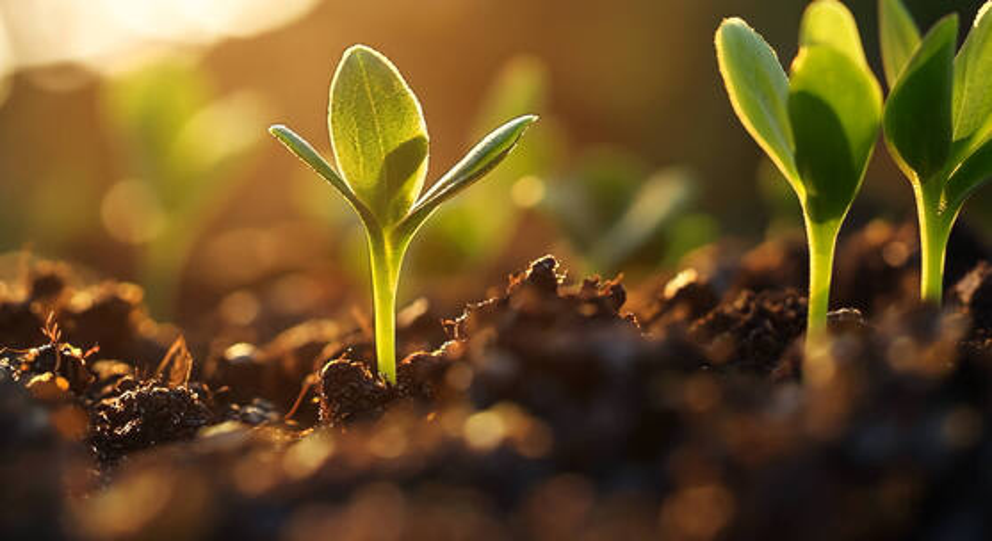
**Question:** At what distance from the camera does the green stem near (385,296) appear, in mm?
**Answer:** about 236 mm

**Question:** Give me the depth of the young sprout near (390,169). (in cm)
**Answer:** about 23.1 cm

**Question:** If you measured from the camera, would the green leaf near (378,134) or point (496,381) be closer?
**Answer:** point (496,381)

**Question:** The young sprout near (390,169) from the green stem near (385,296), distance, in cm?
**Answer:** about 2.0 cm

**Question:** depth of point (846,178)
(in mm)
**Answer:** about 219 mm

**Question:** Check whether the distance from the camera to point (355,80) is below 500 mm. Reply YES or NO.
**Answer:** YES

